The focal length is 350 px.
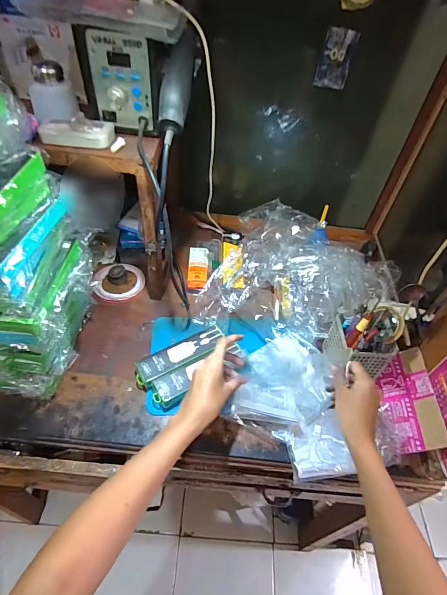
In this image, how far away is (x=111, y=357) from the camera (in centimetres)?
61.7

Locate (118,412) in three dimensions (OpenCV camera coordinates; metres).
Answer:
(-0.166, 0.180, 0.552)

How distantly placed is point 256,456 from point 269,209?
0.474m

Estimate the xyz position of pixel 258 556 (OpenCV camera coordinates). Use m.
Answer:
(0.107, 0.785, 1.066)

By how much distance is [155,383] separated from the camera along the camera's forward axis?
0.565 meters

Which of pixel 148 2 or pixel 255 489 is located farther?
pixel 255 489

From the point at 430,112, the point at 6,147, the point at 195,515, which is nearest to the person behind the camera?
the point at 6,147

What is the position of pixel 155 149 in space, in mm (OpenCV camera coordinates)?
(-101, -218, 516)

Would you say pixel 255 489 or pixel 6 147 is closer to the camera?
pixel 6 147

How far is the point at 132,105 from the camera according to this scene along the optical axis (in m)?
0.501

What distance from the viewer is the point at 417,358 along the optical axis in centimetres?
59.1

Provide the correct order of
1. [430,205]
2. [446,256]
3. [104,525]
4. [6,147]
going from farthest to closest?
[430,205]
[446,256]
[6,147]
[104,525]

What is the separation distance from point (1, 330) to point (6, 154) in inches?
7.99

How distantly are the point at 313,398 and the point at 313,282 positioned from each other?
0.691 ft

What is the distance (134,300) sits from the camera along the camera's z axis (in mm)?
702

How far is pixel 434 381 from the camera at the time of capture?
549 mm

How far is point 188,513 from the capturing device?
111.0 cm

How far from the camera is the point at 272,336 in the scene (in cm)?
65.3

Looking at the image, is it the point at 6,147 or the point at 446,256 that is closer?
the point at 6,147

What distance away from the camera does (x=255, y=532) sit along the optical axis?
1.096 meters

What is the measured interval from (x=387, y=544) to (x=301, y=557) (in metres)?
0.894

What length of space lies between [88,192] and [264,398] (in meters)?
0.530

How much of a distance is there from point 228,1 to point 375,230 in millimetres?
664
